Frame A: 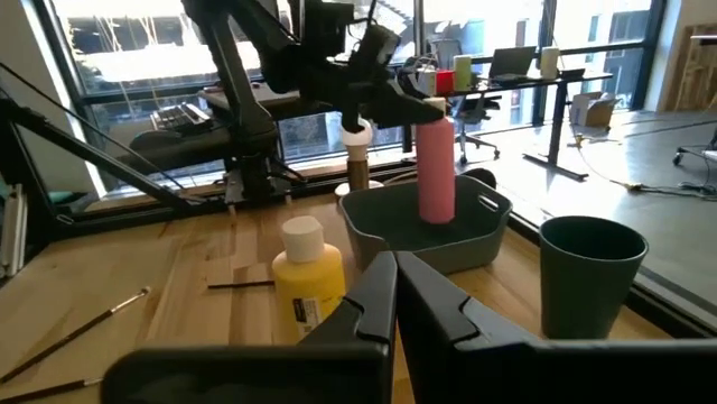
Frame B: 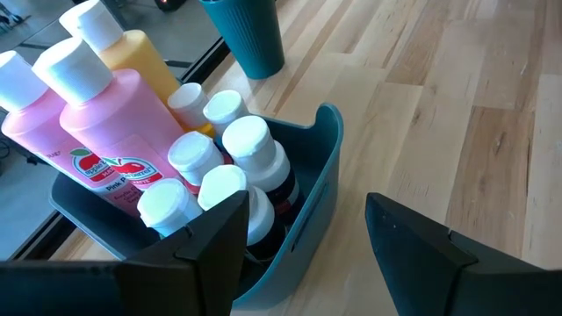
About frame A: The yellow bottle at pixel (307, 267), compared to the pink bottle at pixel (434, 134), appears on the left side in the image.
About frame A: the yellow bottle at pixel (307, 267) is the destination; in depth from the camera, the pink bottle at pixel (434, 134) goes closer
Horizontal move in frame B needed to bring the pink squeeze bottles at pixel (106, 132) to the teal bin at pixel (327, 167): right.
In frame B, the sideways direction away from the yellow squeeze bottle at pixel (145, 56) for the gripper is right.
